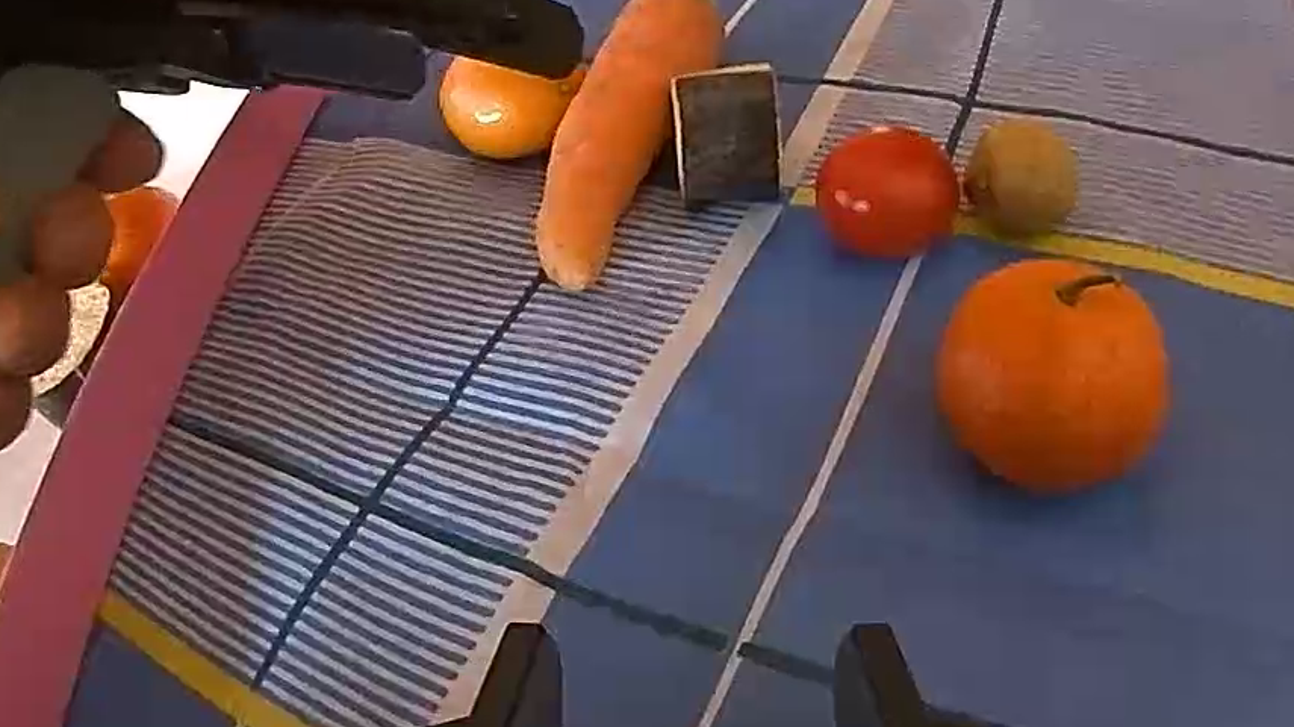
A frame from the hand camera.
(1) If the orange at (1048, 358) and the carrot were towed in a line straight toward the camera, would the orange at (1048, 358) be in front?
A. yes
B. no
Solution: A.
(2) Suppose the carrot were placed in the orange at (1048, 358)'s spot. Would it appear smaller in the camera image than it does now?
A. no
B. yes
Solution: A.
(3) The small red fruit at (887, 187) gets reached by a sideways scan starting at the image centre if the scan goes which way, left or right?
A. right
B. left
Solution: A.
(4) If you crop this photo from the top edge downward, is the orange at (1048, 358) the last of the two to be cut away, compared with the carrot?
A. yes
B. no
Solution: A.
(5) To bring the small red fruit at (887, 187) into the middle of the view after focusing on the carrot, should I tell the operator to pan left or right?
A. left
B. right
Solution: B.
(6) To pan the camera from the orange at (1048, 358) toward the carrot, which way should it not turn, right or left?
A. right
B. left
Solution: A.
